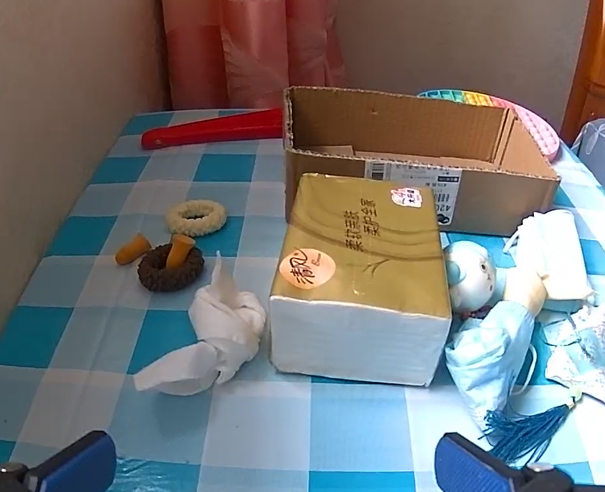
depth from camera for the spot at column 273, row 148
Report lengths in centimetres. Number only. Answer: 51.1
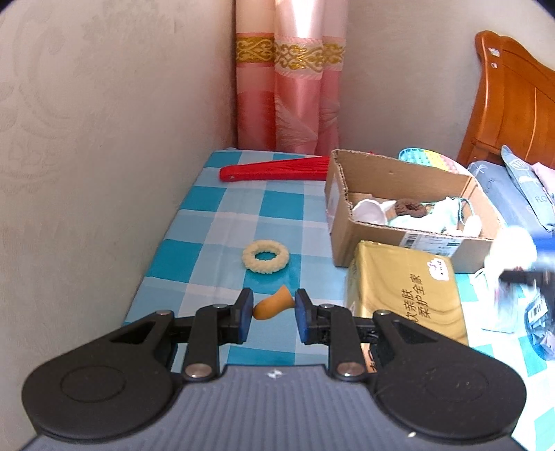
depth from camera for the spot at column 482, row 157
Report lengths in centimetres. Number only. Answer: 81.5
